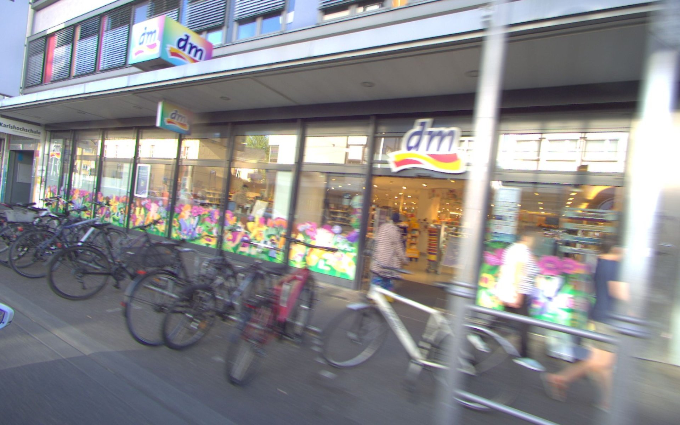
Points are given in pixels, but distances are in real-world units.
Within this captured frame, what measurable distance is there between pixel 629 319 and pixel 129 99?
9.92 meters

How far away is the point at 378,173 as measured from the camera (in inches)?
251

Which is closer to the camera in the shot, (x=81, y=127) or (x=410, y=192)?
(x=81, y=127)

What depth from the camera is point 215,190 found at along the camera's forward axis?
60.8 ft

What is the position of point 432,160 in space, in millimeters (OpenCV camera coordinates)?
(1525, -987, 5827)

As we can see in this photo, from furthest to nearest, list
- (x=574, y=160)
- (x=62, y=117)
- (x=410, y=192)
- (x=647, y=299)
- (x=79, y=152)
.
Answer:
(x=410, y=192) → (x=79, y=152) → (x=62, y=117) → (x=574, y=160) → (x=647, y=299)

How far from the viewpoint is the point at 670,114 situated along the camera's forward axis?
1732 mm

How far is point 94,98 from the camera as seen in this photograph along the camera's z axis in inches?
346

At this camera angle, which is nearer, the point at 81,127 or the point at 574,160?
the point at 574,160

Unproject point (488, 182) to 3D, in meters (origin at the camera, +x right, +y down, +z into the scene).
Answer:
(0.93, -0.24, 2.22)

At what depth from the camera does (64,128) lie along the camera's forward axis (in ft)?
42.0

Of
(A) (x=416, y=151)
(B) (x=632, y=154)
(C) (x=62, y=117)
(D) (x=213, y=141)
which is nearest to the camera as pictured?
(B) (x=632, y=154)

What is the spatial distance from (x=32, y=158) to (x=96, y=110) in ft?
33.6

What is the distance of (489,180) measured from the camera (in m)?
2.26

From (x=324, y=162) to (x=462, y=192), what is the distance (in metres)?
6.06

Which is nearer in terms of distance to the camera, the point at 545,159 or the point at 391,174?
the point at 391,174

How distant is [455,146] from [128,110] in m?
8.73

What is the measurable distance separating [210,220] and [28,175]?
46.6 feet

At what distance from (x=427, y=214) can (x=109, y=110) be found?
12236 millimetres

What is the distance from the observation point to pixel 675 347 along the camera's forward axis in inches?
167

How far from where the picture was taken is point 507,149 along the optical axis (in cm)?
597

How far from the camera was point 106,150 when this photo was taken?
14442 millimetres

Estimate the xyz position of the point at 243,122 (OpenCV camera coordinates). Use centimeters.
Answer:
(-230, -226, 820)
